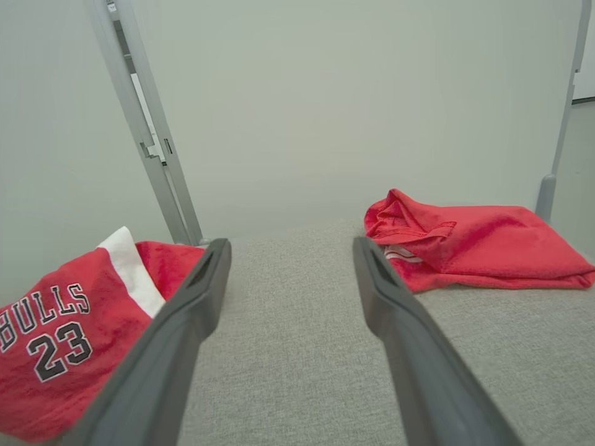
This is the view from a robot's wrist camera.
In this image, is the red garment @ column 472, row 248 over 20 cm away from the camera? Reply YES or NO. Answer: YES
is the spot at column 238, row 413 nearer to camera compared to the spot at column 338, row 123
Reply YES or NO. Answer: YES
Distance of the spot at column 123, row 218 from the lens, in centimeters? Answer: 73.5 cm
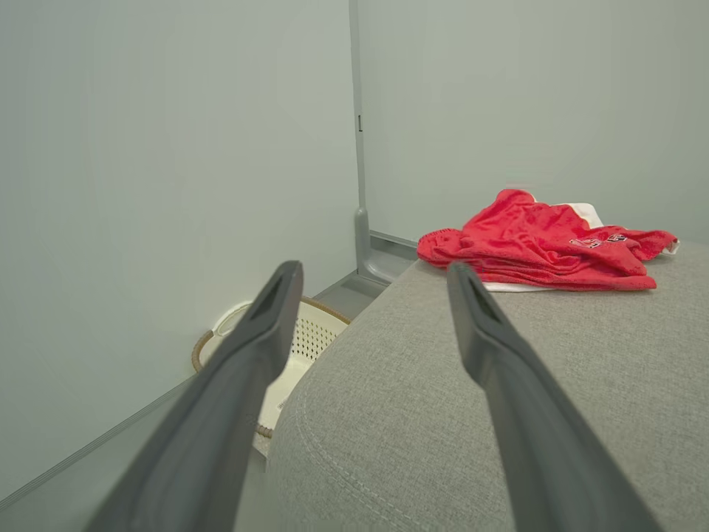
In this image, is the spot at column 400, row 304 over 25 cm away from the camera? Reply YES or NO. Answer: YES
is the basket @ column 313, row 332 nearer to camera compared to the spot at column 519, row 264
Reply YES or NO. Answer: NO
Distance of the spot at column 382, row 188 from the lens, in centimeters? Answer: 106.3 cm
